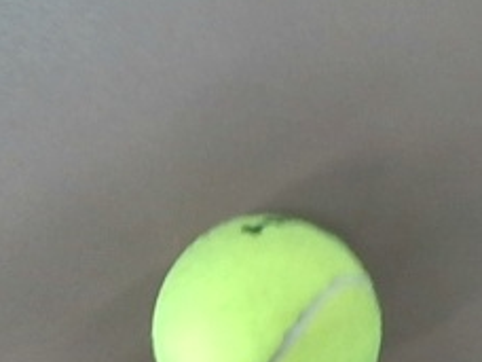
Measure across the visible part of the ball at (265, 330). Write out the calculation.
Physical size ≈ 6.5 cm
Edge pixels: (151, 330), (381, 330)
Apparent size = 381 - 151 = 230 px
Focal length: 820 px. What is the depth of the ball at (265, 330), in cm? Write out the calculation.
Depth = focal length * physical size / apparent size = 820 * 6.5 / 230 = 23.2 cm
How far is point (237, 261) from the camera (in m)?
0.226
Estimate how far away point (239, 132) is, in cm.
25.2
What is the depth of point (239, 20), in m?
0.245
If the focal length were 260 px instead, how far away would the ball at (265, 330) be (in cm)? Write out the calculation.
Depth = focal length * physical size / apparent size = 260 * 6.5 / 230 = 7.3 cm
